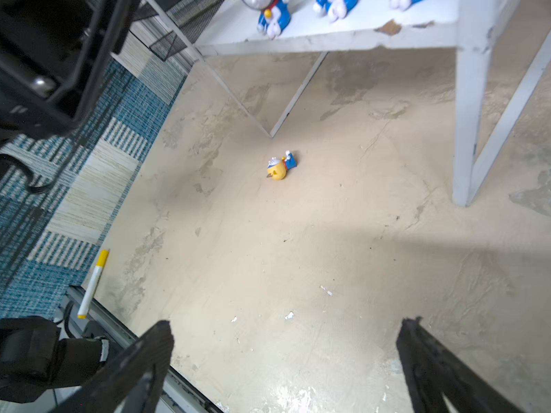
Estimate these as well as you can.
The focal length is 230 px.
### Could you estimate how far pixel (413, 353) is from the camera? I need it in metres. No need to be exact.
About 0.08 metres

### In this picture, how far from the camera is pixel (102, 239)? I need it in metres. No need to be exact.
About 0.69 metres

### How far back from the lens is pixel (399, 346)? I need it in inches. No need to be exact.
About 4 inches

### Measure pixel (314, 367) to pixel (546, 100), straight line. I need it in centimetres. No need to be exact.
About 31 centimetres

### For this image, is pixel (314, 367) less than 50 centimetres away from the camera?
Yep

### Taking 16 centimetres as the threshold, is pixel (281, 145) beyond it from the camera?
Yep

